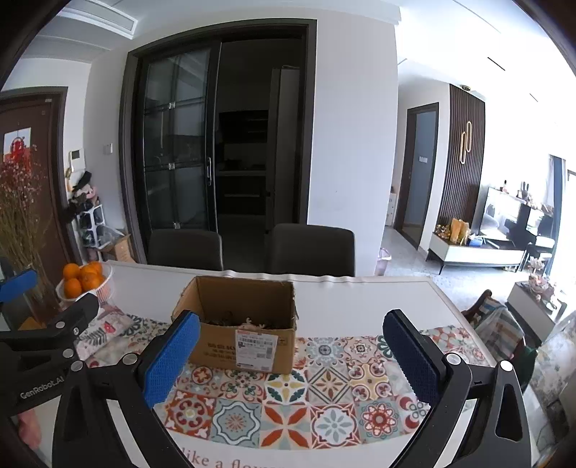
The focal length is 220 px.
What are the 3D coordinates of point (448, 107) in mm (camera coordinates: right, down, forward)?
(1926, -1723, 1780)

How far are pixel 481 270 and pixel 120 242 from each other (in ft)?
14.338

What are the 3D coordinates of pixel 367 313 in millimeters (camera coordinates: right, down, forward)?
(231, 198, 631)

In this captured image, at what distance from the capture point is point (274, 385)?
40.4 cm

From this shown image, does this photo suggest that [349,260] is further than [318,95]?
No

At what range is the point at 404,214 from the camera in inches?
140.00

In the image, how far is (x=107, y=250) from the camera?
1474 mm

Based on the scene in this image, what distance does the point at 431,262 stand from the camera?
2.538 meters

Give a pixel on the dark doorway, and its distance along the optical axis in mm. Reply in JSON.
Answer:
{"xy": [247, 144], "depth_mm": 3258}

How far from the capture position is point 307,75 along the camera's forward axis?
3.802ft

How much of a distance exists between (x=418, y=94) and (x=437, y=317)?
345.4 centimetres

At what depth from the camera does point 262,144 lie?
3.254 m

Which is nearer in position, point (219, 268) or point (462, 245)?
point (219, 268)

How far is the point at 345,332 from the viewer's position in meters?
0.559

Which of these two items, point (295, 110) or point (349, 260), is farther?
point (295, 110)

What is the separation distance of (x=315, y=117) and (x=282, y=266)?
1023mm

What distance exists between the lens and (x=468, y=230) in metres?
2.053

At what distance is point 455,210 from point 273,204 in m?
2.366
